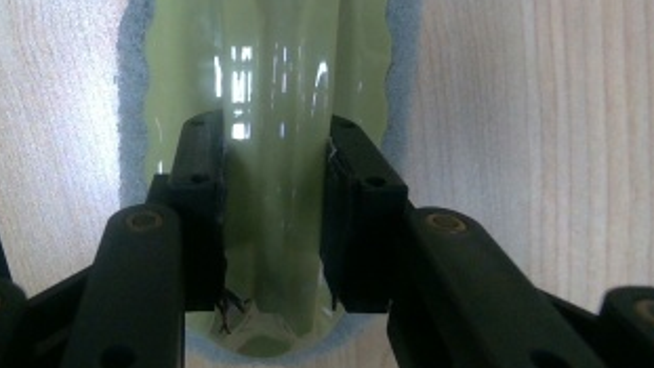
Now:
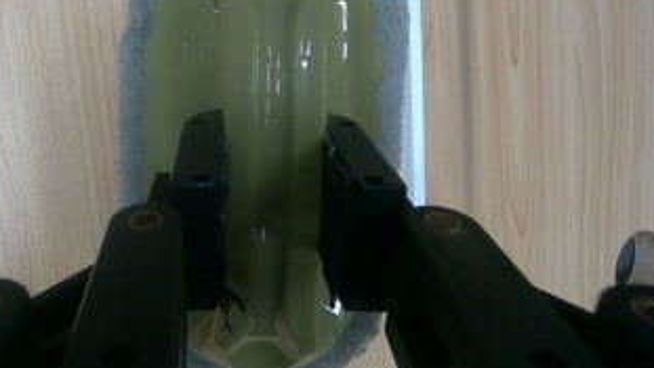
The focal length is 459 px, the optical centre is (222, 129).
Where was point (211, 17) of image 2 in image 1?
moved
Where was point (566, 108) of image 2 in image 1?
out of view
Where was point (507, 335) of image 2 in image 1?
on the gripper
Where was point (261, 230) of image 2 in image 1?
moved
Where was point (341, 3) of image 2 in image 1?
moved
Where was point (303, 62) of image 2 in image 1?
moved
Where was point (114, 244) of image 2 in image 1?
on the gripper
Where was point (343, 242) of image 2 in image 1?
on the gripper
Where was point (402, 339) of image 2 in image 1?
on the gripper
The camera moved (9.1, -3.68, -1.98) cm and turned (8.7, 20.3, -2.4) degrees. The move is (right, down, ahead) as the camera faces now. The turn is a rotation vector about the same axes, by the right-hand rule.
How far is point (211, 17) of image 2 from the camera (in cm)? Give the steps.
Match in image 1: it moved, so can't triangulate
Depth by eye ≈ 9.3 cm
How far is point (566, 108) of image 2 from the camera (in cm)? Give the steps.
Match in image 1: out of view, so can't triangulate
Depth by eye ≈ 26.4 cm
